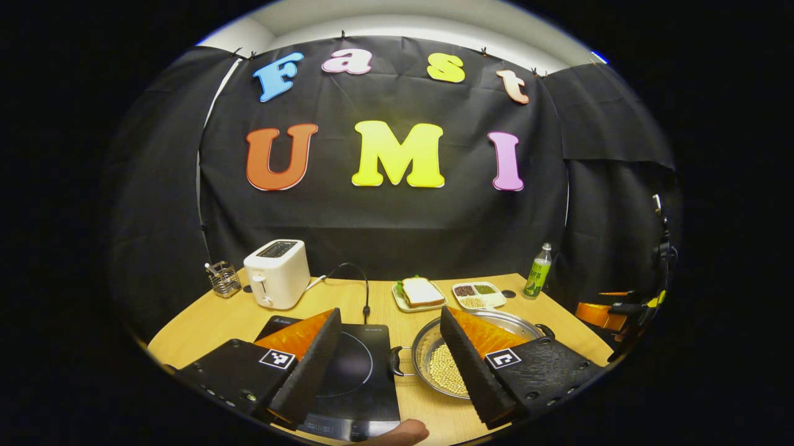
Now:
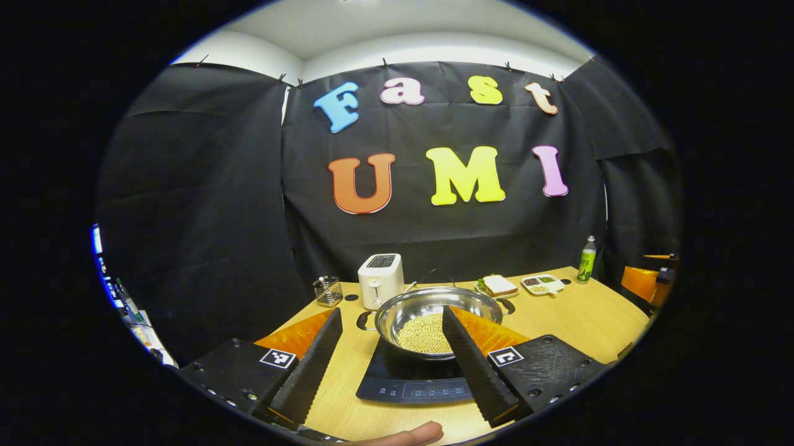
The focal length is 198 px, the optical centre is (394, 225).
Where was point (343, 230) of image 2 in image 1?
[251, 208]
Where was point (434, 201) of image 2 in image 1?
[355, 180]
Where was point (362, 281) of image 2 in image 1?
[248, 272]
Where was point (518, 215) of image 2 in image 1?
[457, 208]
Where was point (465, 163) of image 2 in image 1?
[400, 140]
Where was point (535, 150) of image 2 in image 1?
[491, 135]
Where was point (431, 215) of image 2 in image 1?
[350, 198]
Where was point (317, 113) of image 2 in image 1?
[254, 83]
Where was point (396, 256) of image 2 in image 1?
[297, 244]
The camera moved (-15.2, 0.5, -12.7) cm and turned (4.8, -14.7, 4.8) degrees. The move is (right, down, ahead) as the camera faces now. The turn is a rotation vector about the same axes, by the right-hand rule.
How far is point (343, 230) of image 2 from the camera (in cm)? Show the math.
Same point in image 1: (251, 208)
Lens distortion: too large to triangulate
Depth ~ 88.6 cm
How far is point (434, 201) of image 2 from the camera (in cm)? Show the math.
Same point in image 1: (355, 180)
Lens distortion: too large to triangulate
Depth ~ 85.6 cm
